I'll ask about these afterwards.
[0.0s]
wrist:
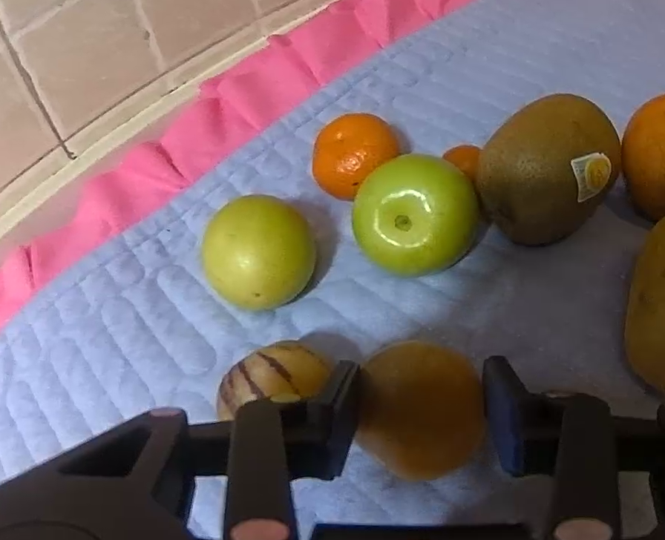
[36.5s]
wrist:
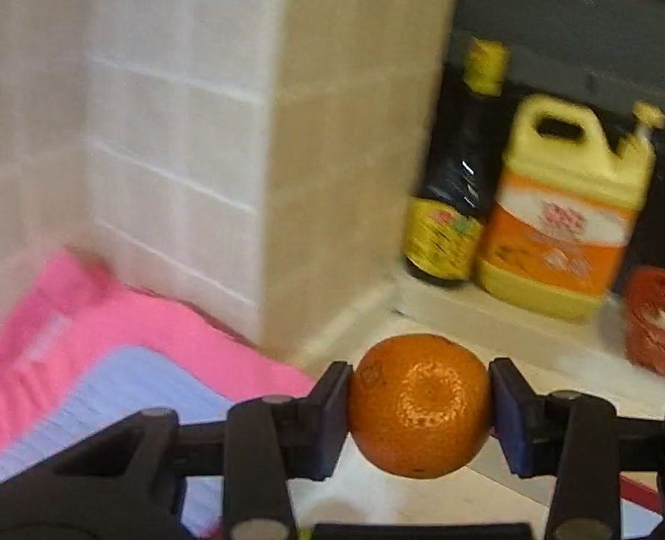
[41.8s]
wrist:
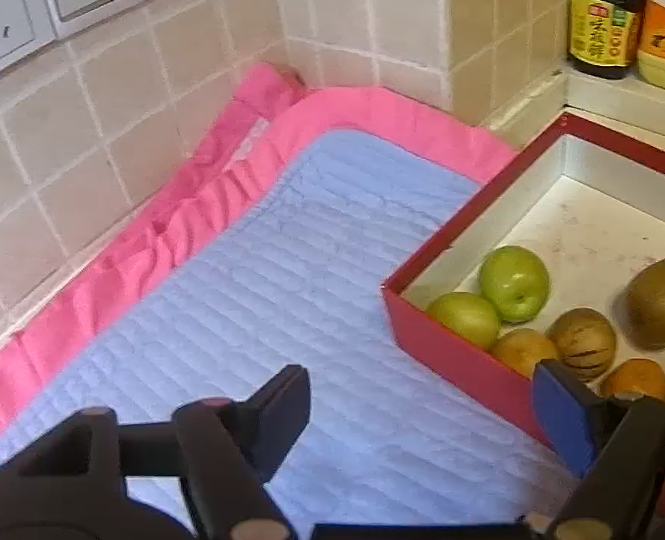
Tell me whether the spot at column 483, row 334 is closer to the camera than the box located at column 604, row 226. Yep
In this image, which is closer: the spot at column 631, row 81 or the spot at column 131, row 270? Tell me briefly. Looks like the spot at column 131, row 270.
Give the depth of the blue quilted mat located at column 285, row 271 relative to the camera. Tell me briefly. Roughly 17.3 in.
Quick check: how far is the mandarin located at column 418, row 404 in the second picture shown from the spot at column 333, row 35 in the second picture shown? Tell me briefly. Close to 11.7 in.
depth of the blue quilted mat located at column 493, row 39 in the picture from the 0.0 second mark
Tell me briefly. Close to 12.6 in.
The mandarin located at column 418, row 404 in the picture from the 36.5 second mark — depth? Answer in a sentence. I'd estimate 5.1 in.
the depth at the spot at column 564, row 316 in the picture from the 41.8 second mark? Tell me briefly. Roughly 12.8 in from the viewpoint.
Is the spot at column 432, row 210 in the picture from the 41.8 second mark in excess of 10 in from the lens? Yep
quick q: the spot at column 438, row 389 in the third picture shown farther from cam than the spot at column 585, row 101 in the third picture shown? Nope
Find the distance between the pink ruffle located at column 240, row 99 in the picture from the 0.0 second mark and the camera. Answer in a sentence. Its depth is about 11.9 in.
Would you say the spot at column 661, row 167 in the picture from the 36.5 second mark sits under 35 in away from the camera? Yep
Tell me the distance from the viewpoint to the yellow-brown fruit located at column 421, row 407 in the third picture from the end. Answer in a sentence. It's about 5.4 in away.
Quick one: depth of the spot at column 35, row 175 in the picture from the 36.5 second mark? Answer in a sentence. It's roughly 15.8 in from the lens.
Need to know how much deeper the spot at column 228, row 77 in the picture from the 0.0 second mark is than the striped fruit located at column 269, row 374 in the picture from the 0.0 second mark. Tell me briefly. 6.1 in.
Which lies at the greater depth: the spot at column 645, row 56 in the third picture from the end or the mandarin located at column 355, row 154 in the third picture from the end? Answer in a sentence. My answer is the spot at column 645, row 56 in the third picture from the end.
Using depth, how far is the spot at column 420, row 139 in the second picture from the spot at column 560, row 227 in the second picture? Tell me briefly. 6.7 in or so.
